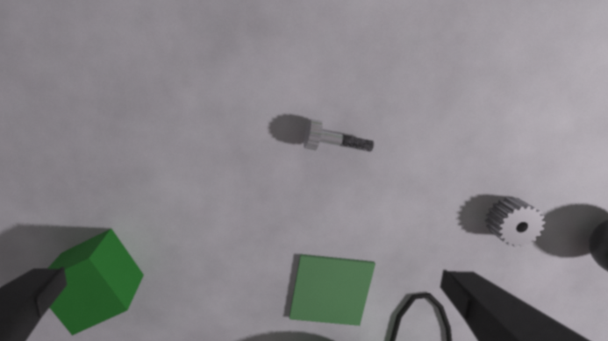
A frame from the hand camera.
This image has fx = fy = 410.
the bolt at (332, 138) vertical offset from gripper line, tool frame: up 6 millimetres
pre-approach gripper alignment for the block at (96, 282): left 101 millimetres and down 79 millimetres
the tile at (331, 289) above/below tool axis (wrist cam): down 113 millimetres
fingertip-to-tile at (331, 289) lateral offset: right 57 millimetres
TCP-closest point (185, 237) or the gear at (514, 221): point (185, 237)
